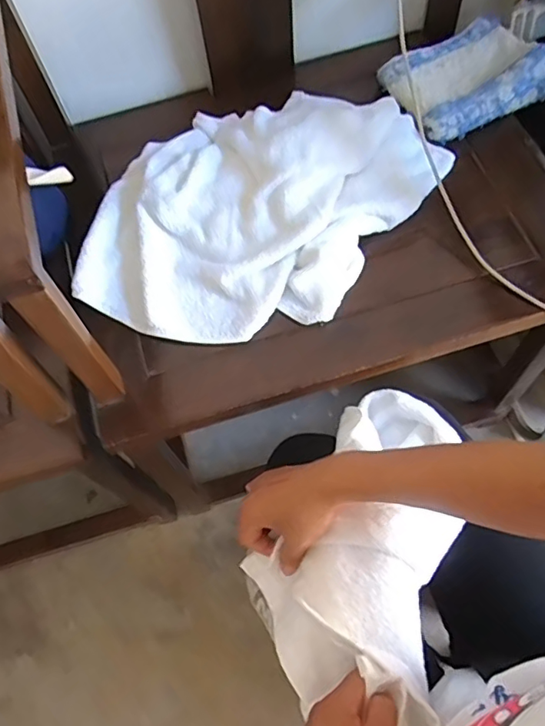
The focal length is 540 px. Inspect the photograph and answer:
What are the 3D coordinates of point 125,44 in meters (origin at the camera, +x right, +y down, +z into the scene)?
(-0.184, -0.398, 0.694)

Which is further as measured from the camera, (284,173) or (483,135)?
(483,135)

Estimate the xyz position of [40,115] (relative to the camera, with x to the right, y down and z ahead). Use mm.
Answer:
(-289, -307, 685)

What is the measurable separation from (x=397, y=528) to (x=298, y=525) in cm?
8.8

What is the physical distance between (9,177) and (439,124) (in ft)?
1.61

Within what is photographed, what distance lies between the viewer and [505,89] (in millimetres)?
662

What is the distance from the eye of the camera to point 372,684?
382 mm

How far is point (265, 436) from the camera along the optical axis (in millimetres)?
996

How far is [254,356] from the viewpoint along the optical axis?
593mm

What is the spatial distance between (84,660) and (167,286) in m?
0.65

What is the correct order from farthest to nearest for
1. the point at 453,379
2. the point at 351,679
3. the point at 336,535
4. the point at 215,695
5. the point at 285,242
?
1. the point at 453,379
2. the point at 215,695
3. the point at 285,242
4. the point at 336,535
5. the point at 351,679

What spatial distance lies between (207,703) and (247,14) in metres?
0.95

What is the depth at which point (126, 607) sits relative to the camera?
0.88 m

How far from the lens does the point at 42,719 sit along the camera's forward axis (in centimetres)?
81.5

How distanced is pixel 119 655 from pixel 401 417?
0.64 m

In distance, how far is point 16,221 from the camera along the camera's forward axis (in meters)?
0.39

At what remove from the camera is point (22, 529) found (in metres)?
0.99

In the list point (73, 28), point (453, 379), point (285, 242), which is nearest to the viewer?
point (285, 242)

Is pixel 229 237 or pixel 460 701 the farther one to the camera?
pixel 229 237

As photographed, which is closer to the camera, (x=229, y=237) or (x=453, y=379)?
(x=229, y=237)

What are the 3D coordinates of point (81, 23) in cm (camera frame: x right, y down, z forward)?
(-23.0, -40.7, 66.7)

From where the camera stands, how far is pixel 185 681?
81.3 centimetres

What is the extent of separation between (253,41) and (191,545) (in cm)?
76.5
